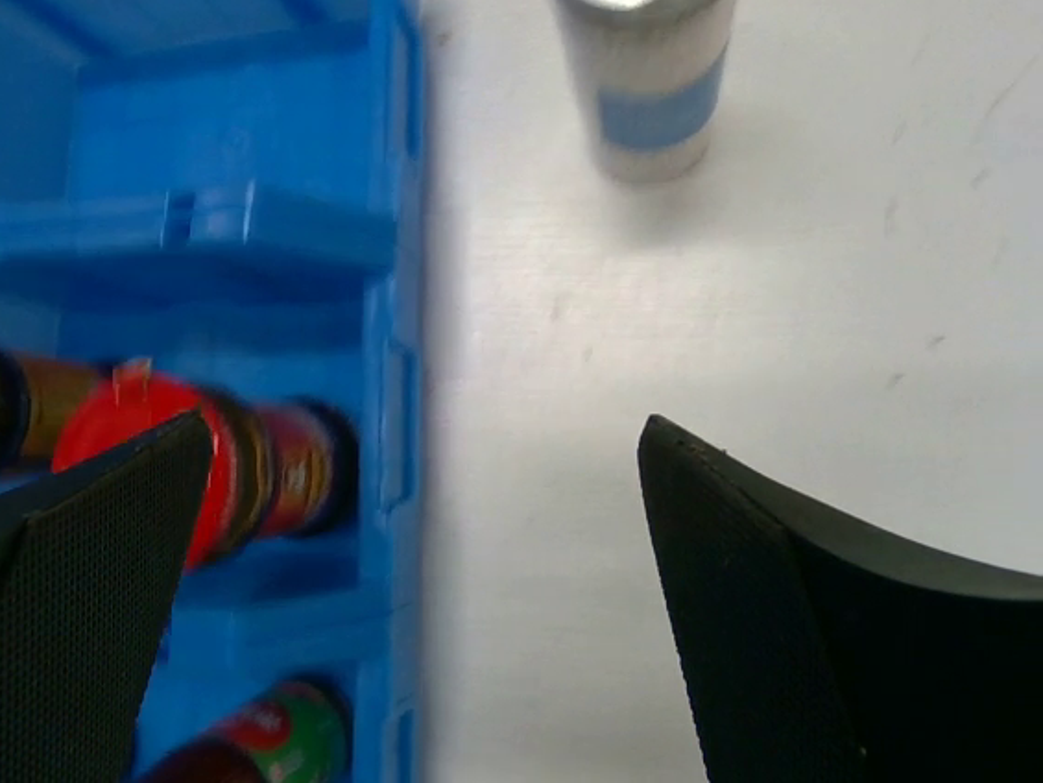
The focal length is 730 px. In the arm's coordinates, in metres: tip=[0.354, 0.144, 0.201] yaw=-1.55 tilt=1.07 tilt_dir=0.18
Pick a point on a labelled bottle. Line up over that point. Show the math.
Labelled bottle: pixel (287, 737)
Going straight down, the gripper lands at: (556, 452)
Gap right in the picture ≈ -0.099 m
Gap up in the picture ≈ -0.114 m
Picture right, in the arm's axes = (cos(yaw), sin(yaw)) = (cos(-1.55), sin(-1.55)) = (0.021, -1.000)
Picture up, in the arm's axes = (-sin(yaw), cos(yaw)) = (1.000, 0.021)
Move = gap right · picture right + gap up · picture up = -0.099 · (0.021, -1.000) + (-0.114) · (1.000, 0.021) = (-0.116, 0.097) m
Target = tip + move = (0.354, 0.144) + (-0.116, 0.097) = (0.238, 0.241) m
Distance to move = √((-0.116)² + 0.097²) = 0.151 m
Lined up to begin with (within 0.02 m)? 0.151 ≥ 0.02, so no
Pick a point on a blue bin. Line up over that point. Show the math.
Blue bin: pixel (143, 108)
Going straight down, the gripper lands at: (556, 452)
Gap right in the picture ≈ -0.231 m
Gap up in the picture ≈ 0.195 m
Picture right, in the arm's axes = (cos(yaw), sin(yaw)) = (cos(-1.55), sin(-1.55)) = (0.021, -1.000)
Picture up, in the arm's axes = (-sin(yaw), cos(yaw)) = (1.000, 0.021)
Move = gap right · picture right + gap up · picture up = -0.231 · (0.021, -1.000) + 0.195 · (1.000, 0.021) = (0.190, 0.235) m
Target = tip + move = (0.354, 0.144) + (0.190, 0.235) = (0.544, 0.379) m
Distance to move = √(0.190² + 0.235²) = 0.302 m
Lined up to begin with (within 0.02 m)? 0.302 ≥ 0.02, so no
